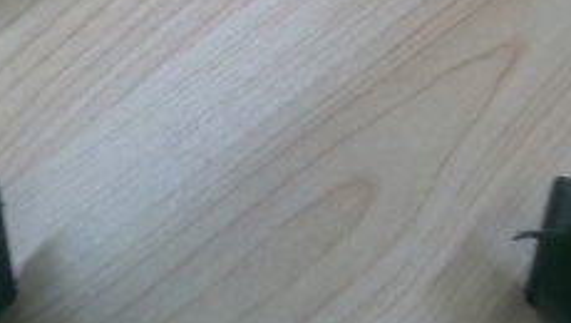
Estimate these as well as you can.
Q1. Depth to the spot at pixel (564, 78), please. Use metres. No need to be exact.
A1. 0.12

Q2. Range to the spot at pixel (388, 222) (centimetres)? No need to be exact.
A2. 10

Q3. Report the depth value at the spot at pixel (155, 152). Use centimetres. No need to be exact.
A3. 11

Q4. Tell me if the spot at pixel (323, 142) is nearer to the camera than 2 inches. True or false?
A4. False.

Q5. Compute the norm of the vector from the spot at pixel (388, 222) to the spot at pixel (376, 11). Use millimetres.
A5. 51

